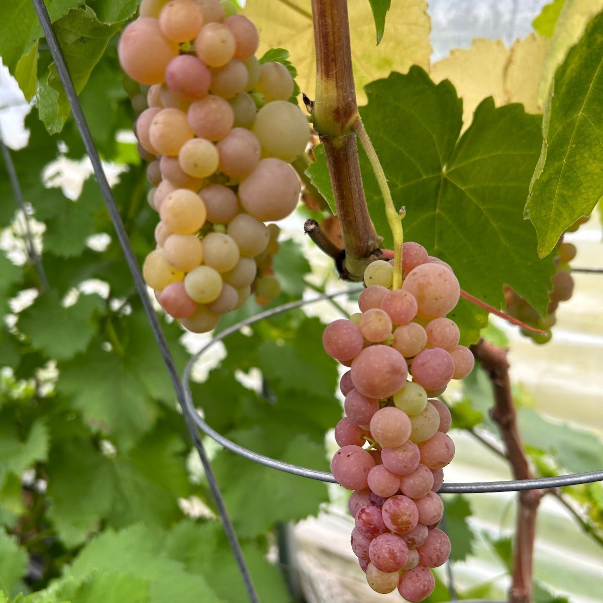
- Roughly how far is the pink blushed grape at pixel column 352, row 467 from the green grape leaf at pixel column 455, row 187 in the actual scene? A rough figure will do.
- Straight line: 134 millimeters.
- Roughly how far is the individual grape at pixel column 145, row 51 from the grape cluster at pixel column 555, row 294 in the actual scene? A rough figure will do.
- Straight line: 203 millimeters.
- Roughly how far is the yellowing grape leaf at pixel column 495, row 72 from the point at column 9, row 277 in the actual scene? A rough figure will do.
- Straight line: 298 millimeters.
